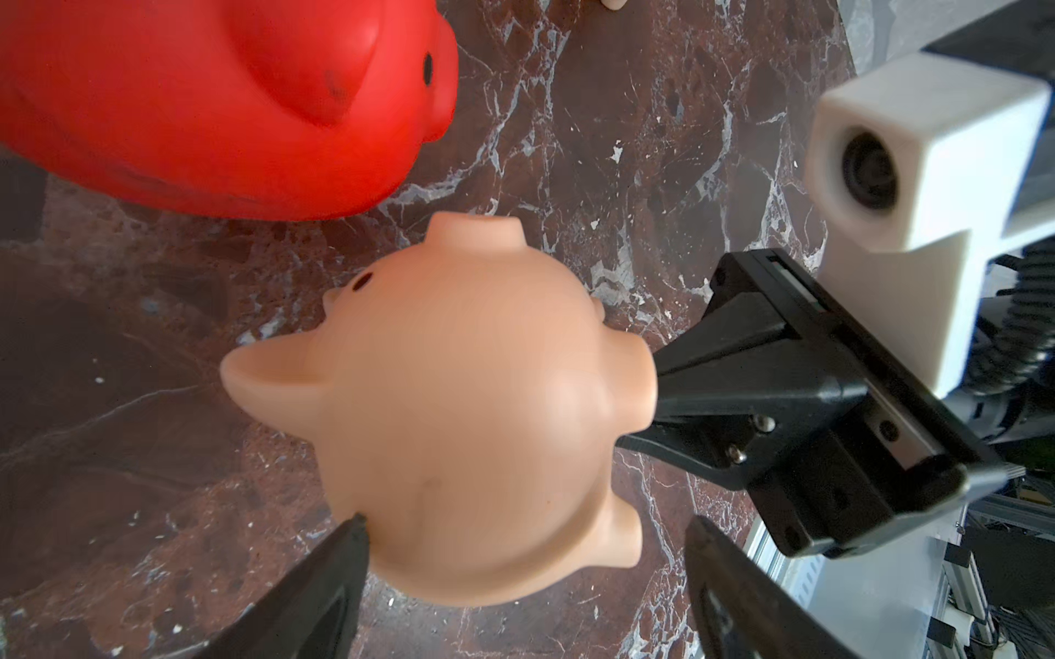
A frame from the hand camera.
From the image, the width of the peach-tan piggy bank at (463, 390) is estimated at 3.0 in.
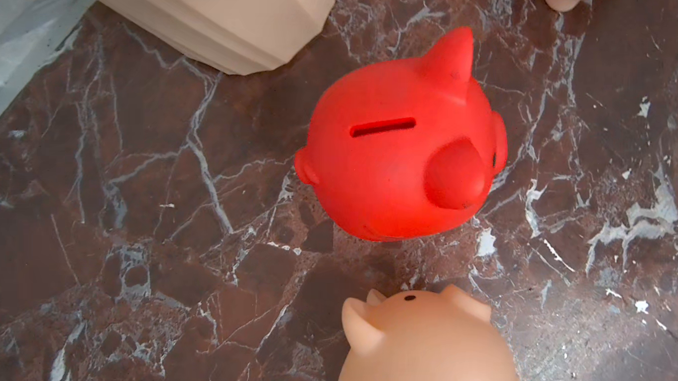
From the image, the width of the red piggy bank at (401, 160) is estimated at 4.1 in.
